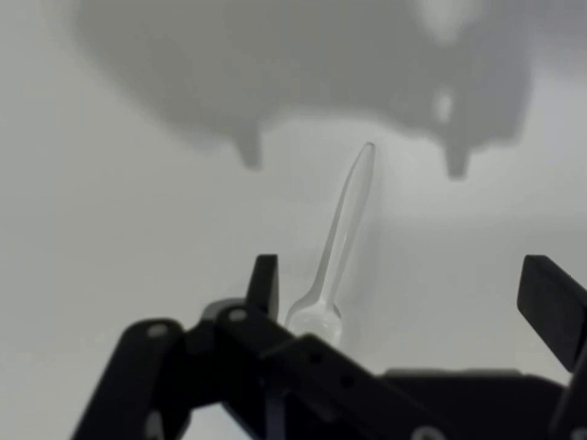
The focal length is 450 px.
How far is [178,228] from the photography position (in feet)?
0.798

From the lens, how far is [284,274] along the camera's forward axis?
0.249 m

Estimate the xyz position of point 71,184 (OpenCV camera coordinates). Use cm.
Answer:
(-11.5, -1.9, 23.8)

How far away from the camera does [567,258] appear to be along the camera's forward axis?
22.6cm

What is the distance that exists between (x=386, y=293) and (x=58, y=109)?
0.628 feet

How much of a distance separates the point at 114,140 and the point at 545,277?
19.6 centimetres

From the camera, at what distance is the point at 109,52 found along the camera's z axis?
0.674ft

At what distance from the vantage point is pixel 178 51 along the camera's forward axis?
0.202 m

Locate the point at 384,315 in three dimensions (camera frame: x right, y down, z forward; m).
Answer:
(0.052, 0.055, 0.255)

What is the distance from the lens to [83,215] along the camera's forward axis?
0.246 meters

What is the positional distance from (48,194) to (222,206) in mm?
93

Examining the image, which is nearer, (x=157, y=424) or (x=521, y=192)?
(x=157, y=424)

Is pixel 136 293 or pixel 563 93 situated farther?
pixel 136 293

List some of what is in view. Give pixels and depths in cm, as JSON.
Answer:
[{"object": "translucent white plastic spoon", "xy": [348, 227], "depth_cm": 23.2}]

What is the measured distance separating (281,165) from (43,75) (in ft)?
0.385

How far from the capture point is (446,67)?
7.53 inches

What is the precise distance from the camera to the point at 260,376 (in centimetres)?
9.8

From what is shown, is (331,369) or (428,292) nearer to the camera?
(331,369)
